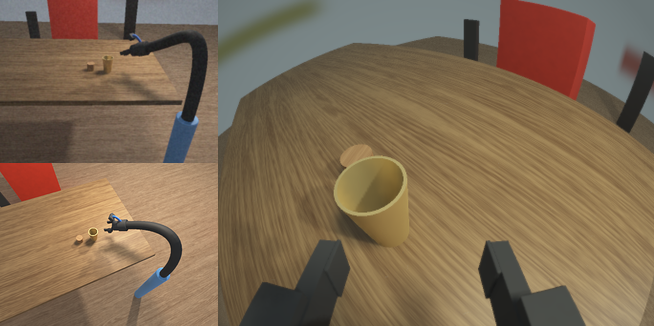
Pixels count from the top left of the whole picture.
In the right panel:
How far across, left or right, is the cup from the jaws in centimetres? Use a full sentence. To line the gripper up with the cup, it needs to move 4.9 cm to the left.
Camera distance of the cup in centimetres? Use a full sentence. The cup sits 21.7 cm from the camera.
